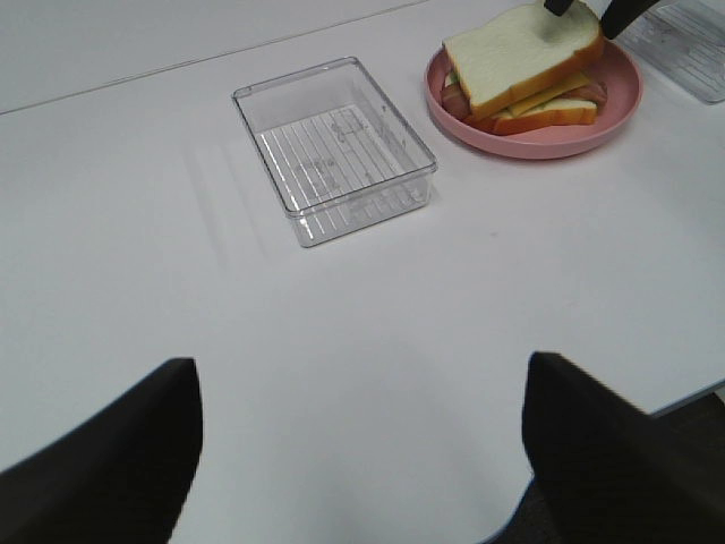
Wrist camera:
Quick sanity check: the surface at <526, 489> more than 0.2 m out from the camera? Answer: yes
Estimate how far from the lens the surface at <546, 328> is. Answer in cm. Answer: 41.0
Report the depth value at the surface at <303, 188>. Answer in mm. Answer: 523
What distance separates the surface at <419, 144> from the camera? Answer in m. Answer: 0.480
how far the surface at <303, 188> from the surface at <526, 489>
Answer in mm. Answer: 312
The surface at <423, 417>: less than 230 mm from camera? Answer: no
